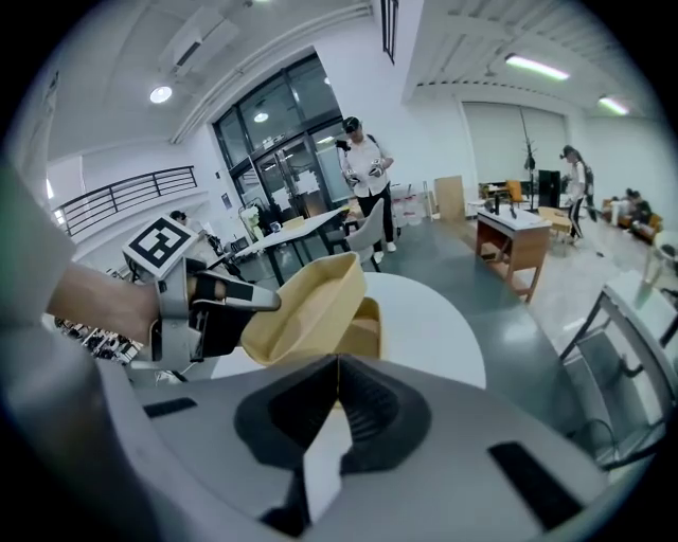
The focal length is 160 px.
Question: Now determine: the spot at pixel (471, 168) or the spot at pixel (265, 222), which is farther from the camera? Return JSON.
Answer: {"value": "spot at pixel (265, 222)"}

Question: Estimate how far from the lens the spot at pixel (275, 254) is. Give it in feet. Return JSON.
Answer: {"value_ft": 12}

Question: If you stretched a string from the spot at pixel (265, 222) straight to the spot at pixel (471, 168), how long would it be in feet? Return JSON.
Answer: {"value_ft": 16}

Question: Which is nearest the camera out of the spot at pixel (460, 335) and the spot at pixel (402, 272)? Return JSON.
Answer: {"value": "spot at pixel (460, 335)"}

